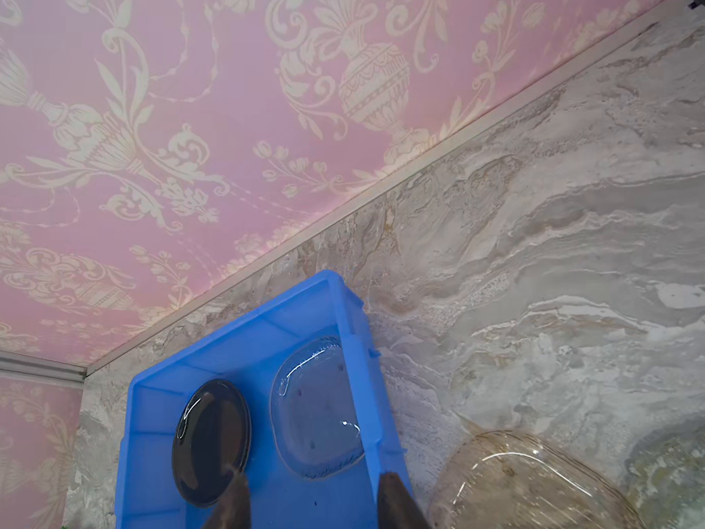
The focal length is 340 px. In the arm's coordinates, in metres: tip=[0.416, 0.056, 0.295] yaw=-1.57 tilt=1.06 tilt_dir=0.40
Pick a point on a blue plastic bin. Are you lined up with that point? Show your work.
Blue plastic bin: pixel (314, 519)
Where the gripper would land if lowered vertically: (489, 482)
Offset right in the image ≈ -0.184 m
Offset up in the image ≈ -0.034 m
Image right, in the arm's axes = (cos(yaw), sin(yaw)) = (cos(-1.57), sin(-1.57)) = (0.001, -1.000)
Image up, in the arm's axes = (-sin(yaw), cos(yaw)) = (1.000, 0.001)
Move = offset right * image right + offset up * image up = -0.184 * (0.001, -1.000) + (-0.034) * (1.000, 0.001) = (-0.034, 0.184) m
Goal = tip + move = (0.416, 0.056) + (-0.034, 0.184) = (0.382, 0.240) m
Distance to move = sqrt((-0.034)^2 + 0.184^2) = 0.187 m
Lined up (within 0.02 m)? 0.187 >= 0.02, so no
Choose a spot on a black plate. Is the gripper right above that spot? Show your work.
Black plate: pixel (213, 437)
Where the gripper would land if lowered vertically: (489, 482)
Offset right in the image ≈ -0.338 m
Offset up in the image ≈ 0.054 m
Image right, in the arm's axes = (cos(yaw), sin(yaw)) = (cos(-1.57), sin(-1.57)) = (0.001, -1.000)
Image up, in the arm's axes = (-sin(yaw), cos(yaw)) = (1.000, 0.001)
Move = offset right * image right + offset up * image up = -0.338 * (0.001, -1.000) + 0.054 * (1.000, 0.001) = (0.054, 0.338) m
Goal = tip + move = (0.416, 0.056) + (0.054, 0.338) = (0.470, 0.394) m
Distance to move = sqrt(0.054^2 + 0.338^2) = 0.342 m
Lined up (within 0.02 m)? 0.342 >= 0.02, so no
